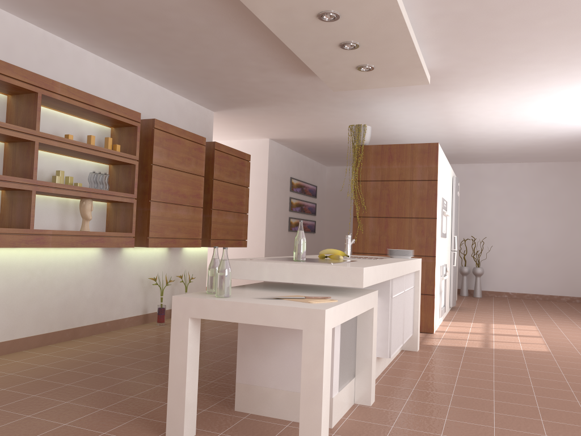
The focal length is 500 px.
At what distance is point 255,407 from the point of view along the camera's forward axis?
8.67 feet

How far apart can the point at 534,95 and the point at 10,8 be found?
4.80 meters

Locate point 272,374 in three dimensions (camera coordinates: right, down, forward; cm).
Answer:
(-9, 81, 261)

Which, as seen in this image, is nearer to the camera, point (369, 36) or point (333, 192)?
point (369, 36)

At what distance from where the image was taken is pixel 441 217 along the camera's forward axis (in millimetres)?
5742

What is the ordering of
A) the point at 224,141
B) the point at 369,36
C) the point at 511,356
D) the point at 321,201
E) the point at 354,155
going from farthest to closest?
1. the point at 321,201
2. the point at 224,141
3. the point at 354,155
4. the point at 511,356
5. the point at 369,36

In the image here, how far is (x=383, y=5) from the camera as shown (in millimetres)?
3046

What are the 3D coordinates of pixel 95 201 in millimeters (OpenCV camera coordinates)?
(-1709, -147, 4412)

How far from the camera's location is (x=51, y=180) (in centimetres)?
397

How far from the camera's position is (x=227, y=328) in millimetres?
5063

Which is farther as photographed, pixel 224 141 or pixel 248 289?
pixel 224 141

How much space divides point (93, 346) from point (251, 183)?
14.4 feet

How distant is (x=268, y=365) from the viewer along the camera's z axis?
2.62 metres

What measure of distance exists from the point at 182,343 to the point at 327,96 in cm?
384

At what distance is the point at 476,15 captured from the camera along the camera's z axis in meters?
3.43

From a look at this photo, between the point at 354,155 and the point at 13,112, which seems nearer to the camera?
the point at 13,112

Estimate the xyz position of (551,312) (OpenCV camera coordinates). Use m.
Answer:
(3.80, 1.38, 7.34)

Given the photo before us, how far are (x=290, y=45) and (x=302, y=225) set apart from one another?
1589 mm

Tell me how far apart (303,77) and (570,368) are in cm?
341

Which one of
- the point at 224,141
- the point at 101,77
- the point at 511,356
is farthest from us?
the point at 224,141

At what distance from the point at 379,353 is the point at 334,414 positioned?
978mm

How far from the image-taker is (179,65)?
4.66 meters

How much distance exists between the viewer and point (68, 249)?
423 centimetres
